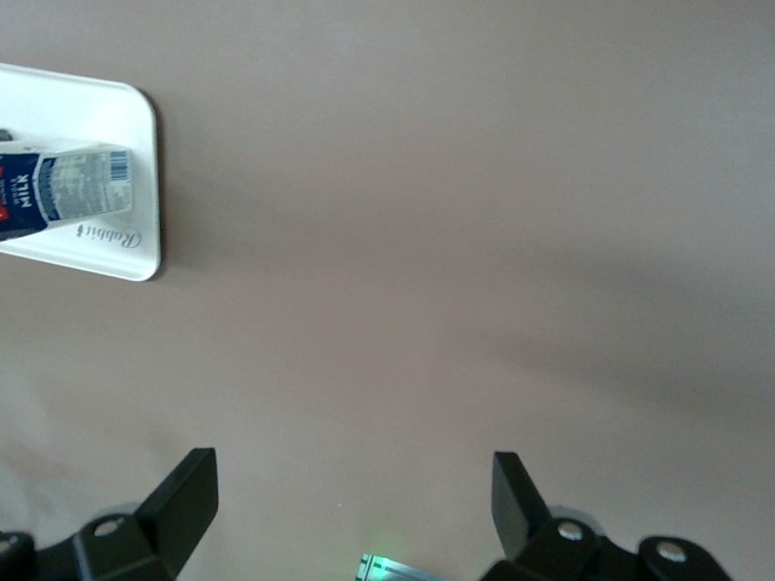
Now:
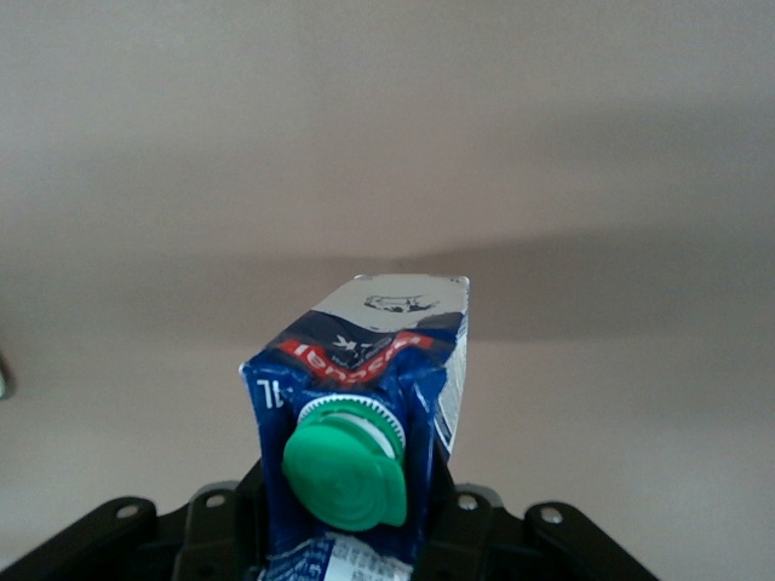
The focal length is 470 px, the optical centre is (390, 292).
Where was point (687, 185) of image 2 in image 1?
[752, 265]
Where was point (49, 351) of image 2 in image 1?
[210, 248]
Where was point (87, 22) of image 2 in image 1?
[373, 22]
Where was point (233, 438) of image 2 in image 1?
[327, 365]
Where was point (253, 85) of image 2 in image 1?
[472, 100]
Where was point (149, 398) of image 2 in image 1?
[273, 311]
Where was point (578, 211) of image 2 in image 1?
[668, 260]
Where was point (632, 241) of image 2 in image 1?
[700, 294]
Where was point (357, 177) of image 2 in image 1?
[519, 188]
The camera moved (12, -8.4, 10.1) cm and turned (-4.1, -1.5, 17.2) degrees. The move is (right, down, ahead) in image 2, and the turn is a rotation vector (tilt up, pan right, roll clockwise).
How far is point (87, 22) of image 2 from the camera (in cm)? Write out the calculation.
Match in image 1: (373, 22)
Lens distortion: small
Without the rotation = (373, 22) rotated by (4.1, 1.5, -17.2) degrees = (297, -7)
Disparity in x = 297 - 87 = 210 px
Pixels from centre = 297 - 390 = -93 px
Depth = (focal length · move right - pixels from centre · move ahead) / disparity = (470 · 12 - (-93) · 10.1) / 210 = (5640 - (-939.3)) / 210 = 6579.3 / 210 = 31.3 cm
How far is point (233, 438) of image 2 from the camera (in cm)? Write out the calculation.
Match in image 1: (327, 365)
Lens distortion: small
Without the rotation = (327, 365) rotated by (4.1, 1.5, -17.2) degrees = (359, 345)
Disparity in x = 359 - 233 = 126 px
Pixels from centre = 359 - 390 = -31 px
Depth = (focal length · move right - pixels from centre · move ahead) / disparity = (470 · 12 - (-31) · 10.1) / 126 = (5640 - (-313.1)) / 126 = 5953.1 / 126 = 47.2 cm
